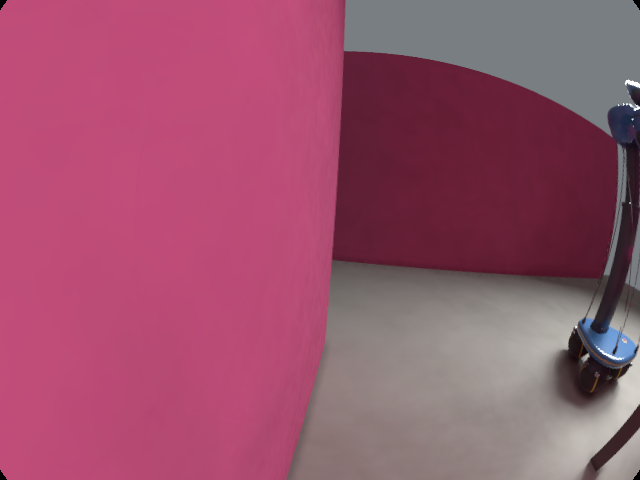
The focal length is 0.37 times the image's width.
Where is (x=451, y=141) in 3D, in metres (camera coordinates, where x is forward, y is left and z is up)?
(2.284, -1.514, 1.134)

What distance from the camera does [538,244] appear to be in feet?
7.550

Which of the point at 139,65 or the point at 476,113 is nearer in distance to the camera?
the point at 139,65

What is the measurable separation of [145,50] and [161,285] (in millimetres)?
135

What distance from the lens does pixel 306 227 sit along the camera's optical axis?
0.524 m

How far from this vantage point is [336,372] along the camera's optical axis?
1.061 metres

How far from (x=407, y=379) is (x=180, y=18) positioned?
134.5cm

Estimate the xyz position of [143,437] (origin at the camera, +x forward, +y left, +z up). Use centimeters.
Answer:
(8.1, 11.0, -12.3)

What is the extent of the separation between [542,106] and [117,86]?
404.0 cm

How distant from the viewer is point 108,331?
0.254 ft

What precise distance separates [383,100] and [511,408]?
2.915m

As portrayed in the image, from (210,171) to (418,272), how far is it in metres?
2.694

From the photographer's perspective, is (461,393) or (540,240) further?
(540,240)

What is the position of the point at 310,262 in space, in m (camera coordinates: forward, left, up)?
(0.612, 0.025, -0.058)

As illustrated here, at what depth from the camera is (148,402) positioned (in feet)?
0.312

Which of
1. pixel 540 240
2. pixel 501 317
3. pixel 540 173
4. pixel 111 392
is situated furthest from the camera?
pixel 540 240

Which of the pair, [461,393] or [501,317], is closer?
[461,393]

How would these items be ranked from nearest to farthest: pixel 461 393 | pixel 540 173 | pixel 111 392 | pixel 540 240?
pixel 111 392
pixel 461 393
pixel 540 173
pixel 540 240

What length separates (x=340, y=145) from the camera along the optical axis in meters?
2.521

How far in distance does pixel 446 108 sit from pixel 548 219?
2101 mm

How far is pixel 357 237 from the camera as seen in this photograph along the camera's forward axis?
2.724 metres

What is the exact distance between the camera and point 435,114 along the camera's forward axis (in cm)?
224.5

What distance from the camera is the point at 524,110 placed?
6.412 ft
